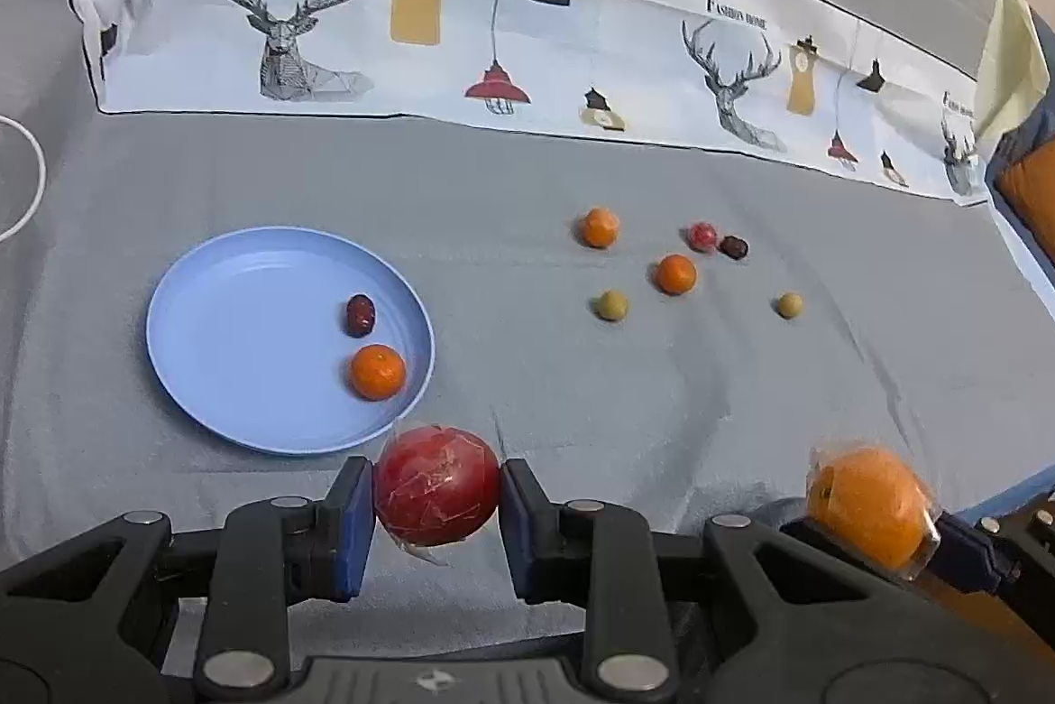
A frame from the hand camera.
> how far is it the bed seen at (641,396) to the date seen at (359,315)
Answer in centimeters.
That's roughly 22.5 cm.
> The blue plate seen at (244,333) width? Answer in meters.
0.197 m or so.
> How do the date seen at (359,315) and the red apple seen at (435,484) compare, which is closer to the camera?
It looks like the red apple is nearer.
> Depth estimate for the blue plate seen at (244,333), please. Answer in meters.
Estimated at 0.452 m.
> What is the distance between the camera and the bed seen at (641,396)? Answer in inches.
Approximately 19.8 in.
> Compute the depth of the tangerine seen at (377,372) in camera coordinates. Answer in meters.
Its depth is about 0.435 m.
